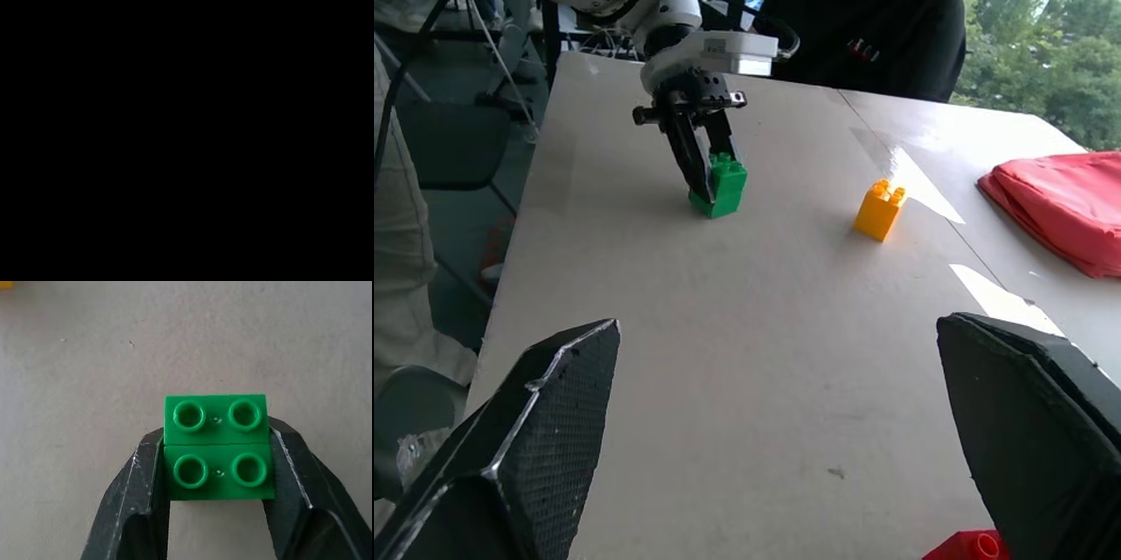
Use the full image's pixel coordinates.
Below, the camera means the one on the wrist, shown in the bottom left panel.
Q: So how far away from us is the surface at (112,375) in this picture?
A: I'd say 11.8 centimeters.
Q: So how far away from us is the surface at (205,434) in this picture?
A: I'd say 8.2 centimeters.
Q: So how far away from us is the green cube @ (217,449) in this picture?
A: I'd say 8.0 centimeters.
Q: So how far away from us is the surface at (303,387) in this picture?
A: I'd say 12.3 centimeters.
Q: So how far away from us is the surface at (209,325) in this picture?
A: I'd say 13.0 centimeters.
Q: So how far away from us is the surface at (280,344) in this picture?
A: I'd say 13.0 centimeters.
